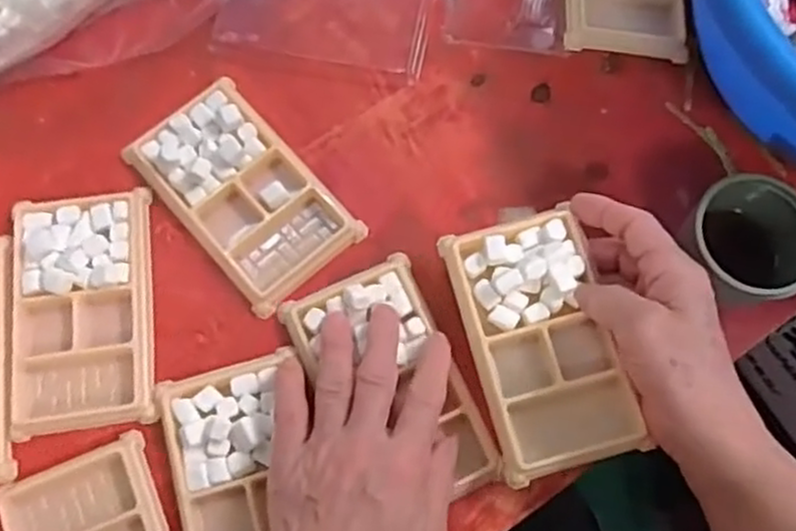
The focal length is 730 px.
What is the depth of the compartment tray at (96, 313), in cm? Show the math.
Opposite edges: (76, 198), (84, 429)
True size: about 13.1 cm
Size in pixels = sqrt((84 - 76)^2 + (429 - 198)^2) = 231 px
Depth = focal length * true size / size in pixels = 730 * 13.1 / 231 = 41.4 cm
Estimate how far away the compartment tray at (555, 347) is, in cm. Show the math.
Opposite edges: (507, 223), (579, 465)
True size: about 13.4 cm
Size in pixels = sqrt((579 - 507)^2 + (465 - 223)^2) = 252 px
Depth = focal length * true size / size in pixels = 730 * 13.4 / 252 = 38.8 cm
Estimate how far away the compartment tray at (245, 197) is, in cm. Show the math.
Opposite edges: (174, 111), (312, 276)
True size: about 12.8 cm
Size in pixels = sqrt((312 - 174)^2 + (276 - 111)^2) = 215 px
Depth = focal length * true size / size in pixels = 730 * 12.8 / 215 = 43.5 cm
